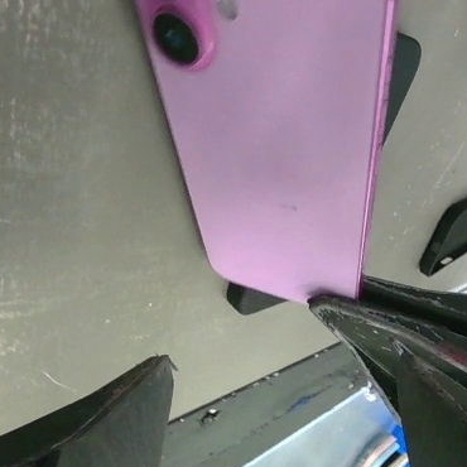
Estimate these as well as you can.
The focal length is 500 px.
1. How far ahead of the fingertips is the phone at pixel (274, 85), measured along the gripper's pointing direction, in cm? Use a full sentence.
Depth-wise, along the approach, the phone at pixel (274, 85) lies in front of the fingers by 5.1 cm.
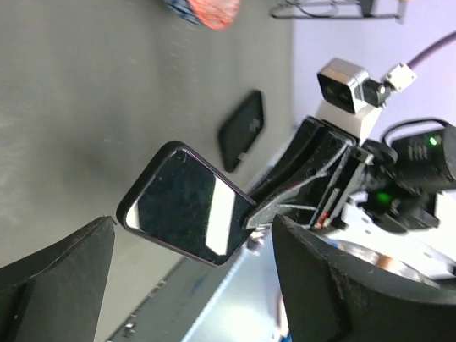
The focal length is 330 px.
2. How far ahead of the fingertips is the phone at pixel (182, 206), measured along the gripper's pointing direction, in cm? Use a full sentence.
Depth-wise, along the approach, the phone at pixel (182, 206) lies in front of the fingers by 7.0 cm.
